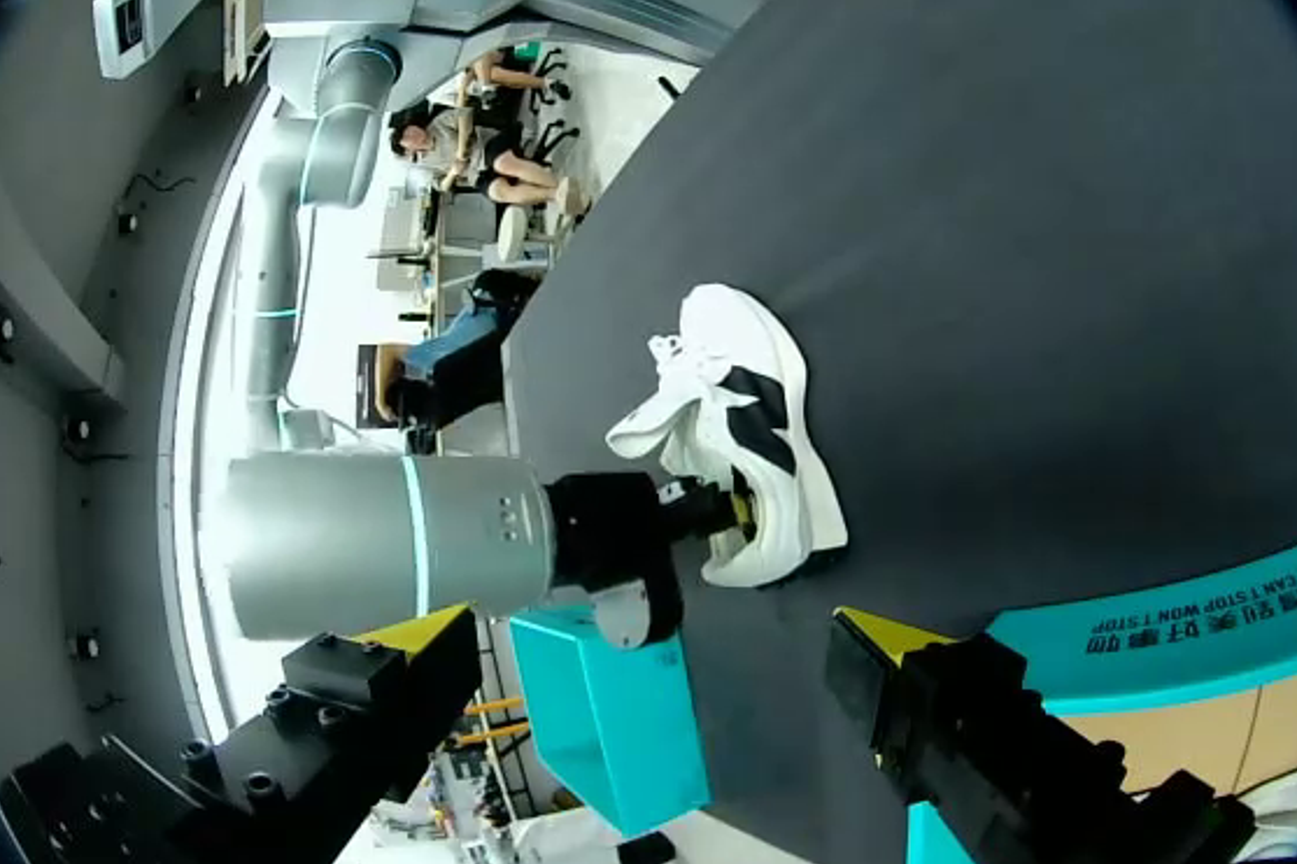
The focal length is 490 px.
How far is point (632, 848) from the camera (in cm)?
207.3
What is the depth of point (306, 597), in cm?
18.1
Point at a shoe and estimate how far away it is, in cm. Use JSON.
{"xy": [723, 413], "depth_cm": 39.4}
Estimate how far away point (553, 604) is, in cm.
102.3
